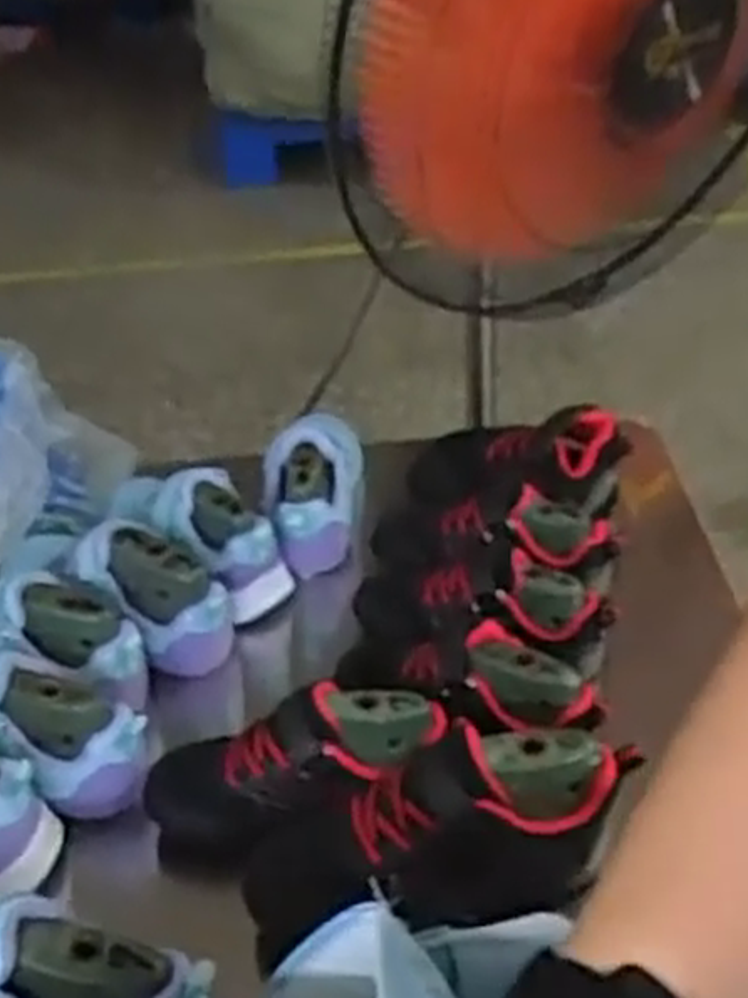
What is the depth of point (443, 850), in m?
0.576
